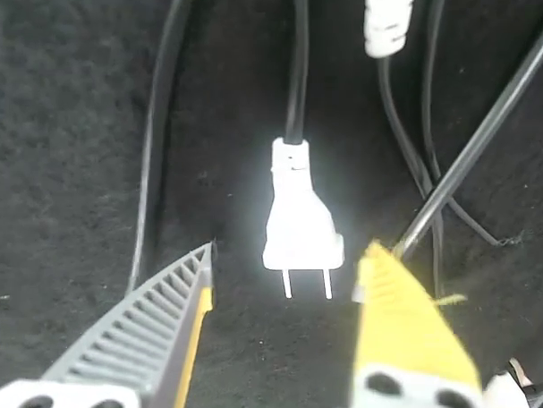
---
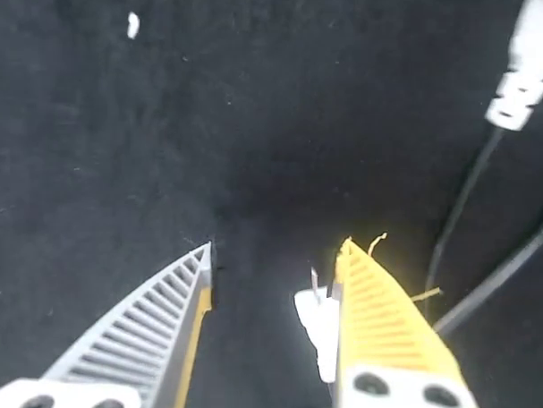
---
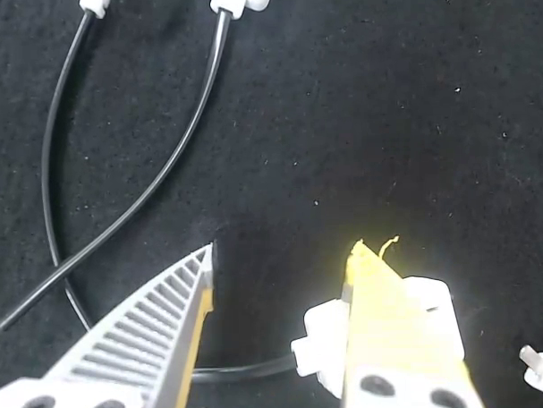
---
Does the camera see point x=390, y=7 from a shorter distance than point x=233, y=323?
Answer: No
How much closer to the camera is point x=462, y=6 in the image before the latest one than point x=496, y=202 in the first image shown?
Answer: 1.0 inches
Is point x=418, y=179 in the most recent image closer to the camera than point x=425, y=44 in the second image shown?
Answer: No
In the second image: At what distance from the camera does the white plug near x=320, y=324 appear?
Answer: About 5.9 inches
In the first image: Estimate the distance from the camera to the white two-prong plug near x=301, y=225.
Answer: About 4.6 inches
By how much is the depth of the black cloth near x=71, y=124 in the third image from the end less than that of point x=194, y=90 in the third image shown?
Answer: 2.3 inches
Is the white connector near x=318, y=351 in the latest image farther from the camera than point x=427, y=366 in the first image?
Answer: Yes
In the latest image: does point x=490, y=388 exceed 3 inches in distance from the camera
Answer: Yes
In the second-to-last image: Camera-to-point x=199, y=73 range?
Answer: About 4.7 inches
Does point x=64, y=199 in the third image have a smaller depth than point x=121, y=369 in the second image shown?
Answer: No
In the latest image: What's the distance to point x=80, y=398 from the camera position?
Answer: About 2.7 inches
